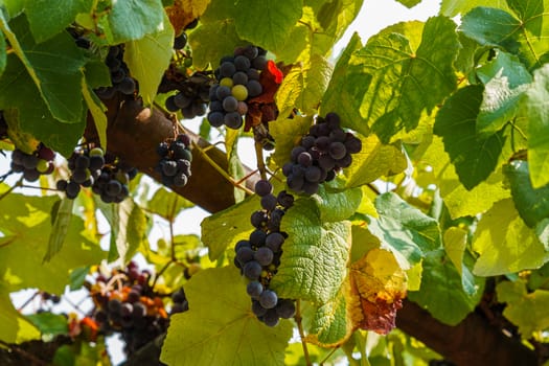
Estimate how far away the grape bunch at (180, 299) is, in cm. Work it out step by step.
Opposite edges: (181, 287), (181, 312)
Physical span ≈ 4.9 cm
Span in the image = 312 - 287 = 25 px
Focal length ≈ 820 px
Distance = focal length · physical span / span in the image = 820 · 4.9 / 25 = 160.7 cm
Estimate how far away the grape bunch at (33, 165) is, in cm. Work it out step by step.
Opposite edges: (10, 165), (54, 165)
Physical span ≈ 6.3 cm
Span in the image = 54 - 10 = 44 px
Distance = focal length · physical span / span in the image = 820 · 6.3 / 44 = 117.4 cm
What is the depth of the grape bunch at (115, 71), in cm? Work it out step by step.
Opposite edges: (112, 45), (112, 97)
Physical span ≈ 6.7 cm
Span in the image = 97 - 45 = 52 px
Distance = focal length · physical span / span in the image = 820 · 6.7 / 52 = 105.7 cm
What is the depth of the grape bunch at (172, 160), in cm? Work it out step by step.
Opposite edges: (178, 134), (177, 187)
Physical span ≈ 7.3 cm
Span in the image = √((178 - 177)² + (187 - 134)²) = 53 px
Distance = focal length · physical span / span in the image = 820 · 7.3 / 53 = 112.9 cm
